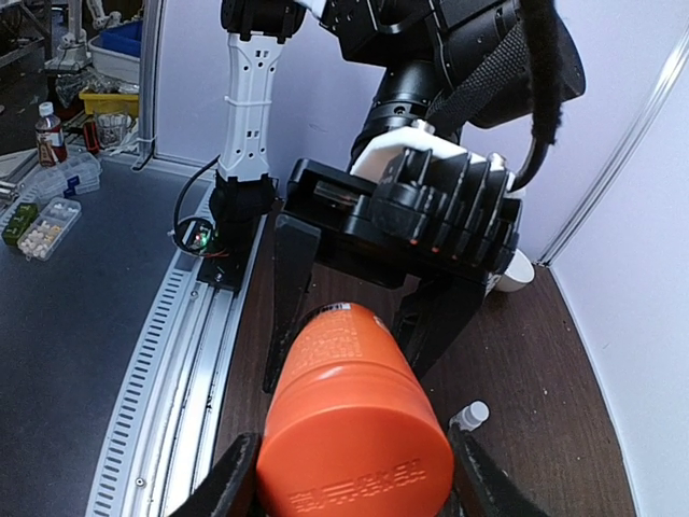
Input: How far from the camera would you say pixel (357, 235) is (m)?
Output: 0.149 meters
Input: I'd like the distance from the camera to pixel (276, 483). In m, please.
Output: 0.072 meters
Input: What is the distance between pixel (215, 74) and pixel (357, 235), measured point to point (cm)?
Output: 60.2 centimeters
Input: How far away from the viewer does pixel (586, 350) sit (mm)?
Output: 667 millimeters
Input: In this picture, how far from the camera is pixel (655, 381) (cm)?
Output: 49.6 centimeters
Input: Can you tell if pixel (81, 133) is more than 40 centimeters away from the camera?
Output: yes
